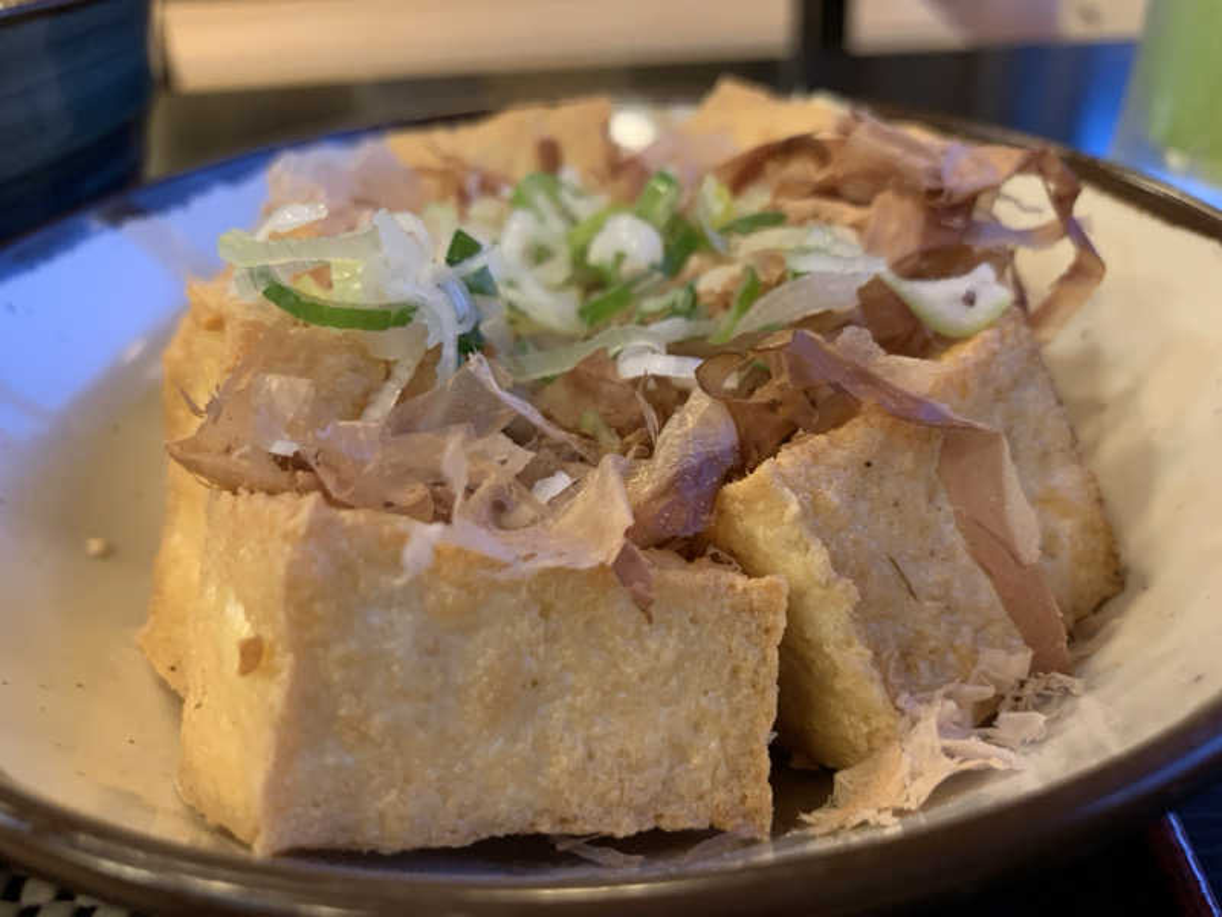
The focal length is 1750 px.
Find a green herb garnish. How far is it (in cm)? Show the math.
Position in the image: (336, 311)
Endpoints: (263, 297), (408, 323)
Apparent size = √((408 − 263)² + (323 − 297)²) = 147 px
Actual size ≈ 1.6 cm
Distance = focal length × actual size ÷ apparent size = 1750 × 1.6 ÷ 147 = 19.0 cm
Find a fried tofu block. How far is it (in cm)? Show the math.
Position in the image: (463, 688)
Endpoints: (188, 665), (770, 716)
Apparent size = √((770 − 188)² + (716 − 665)²) = 584 px
Actual size ≈ 5.3 cm
Distance = focal length × actual size ÷ apparent size = 1750 × 5.3 ÷ 584 = 15.9 cm
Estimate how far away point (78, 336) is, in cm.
22.7
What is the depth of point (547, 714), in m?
0.16
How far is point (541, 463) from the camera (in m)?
0.18
